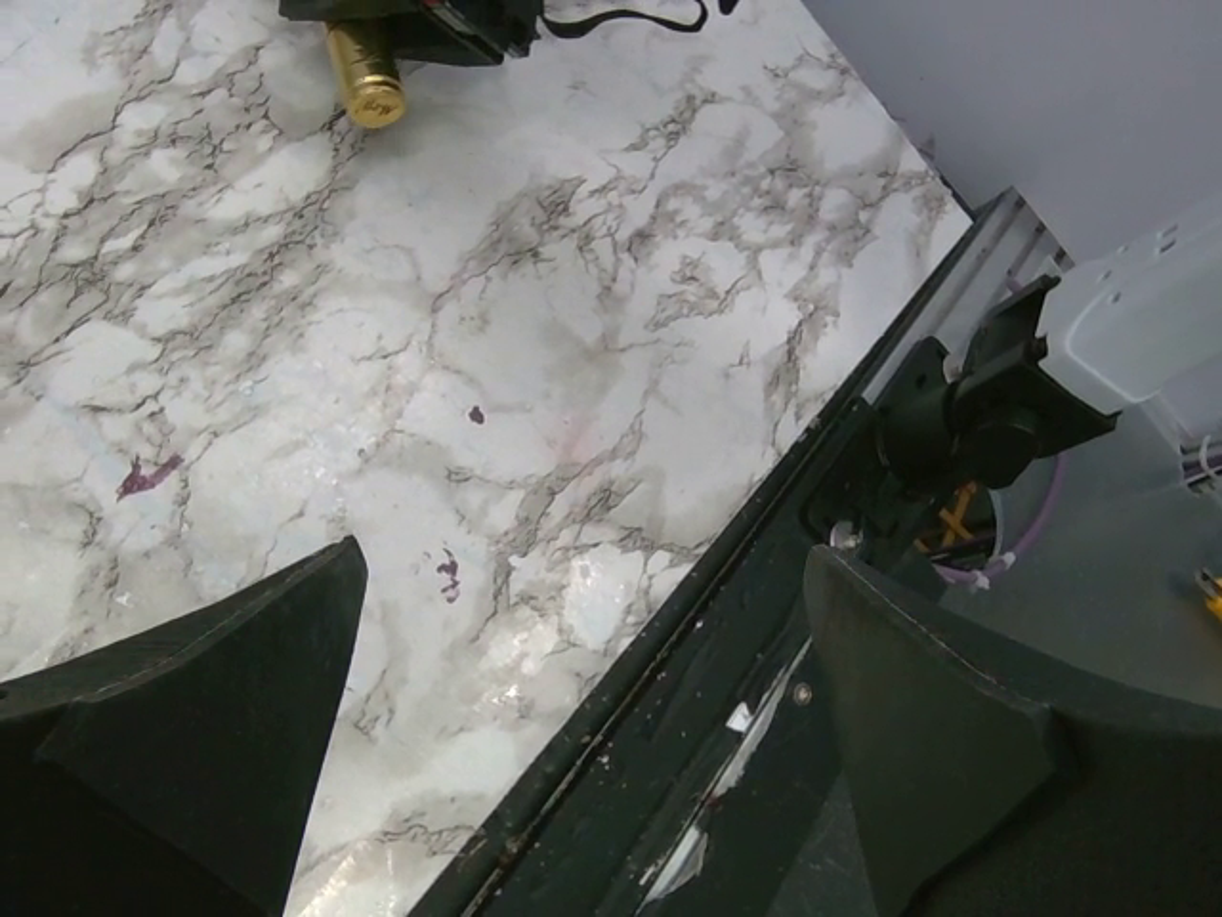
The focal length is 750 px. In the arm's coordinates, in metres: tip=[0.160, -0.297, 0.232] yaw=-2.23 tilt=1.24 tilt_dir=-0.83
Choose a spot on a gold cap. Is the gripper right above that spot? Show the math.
Gold cap: at (367, 71)
Going straight down, the gripper lands at: (386, 650)
Error right in the image ≈ -0.046 m
Error up in the image ≈ 0.252 m
Image right, in the arm's axes = (cos(yaw), sin(yaw)) = (cos(-2.23), sin(-2.23)) = (-0.612, -0.790)
Image up, in the arm's axes = (-sin(yaw), cos(yaw)) = (0.790, -0.612)
Move = error right × image right + error up × image up = -0.046 × (-0.612, -0.790) + 0.252 × (0.790, -0.612) = (0.227, -0.118) m
Goal = tip + move = (0.160, -0.297) + (0.227, -0.118) = (0.387, -0.415) m
Length of the move = √(0.227² + (-0.118)²) = 0.256 m
Lined up (within 0.02 m)? 0.256 ≥ 0.02, so no
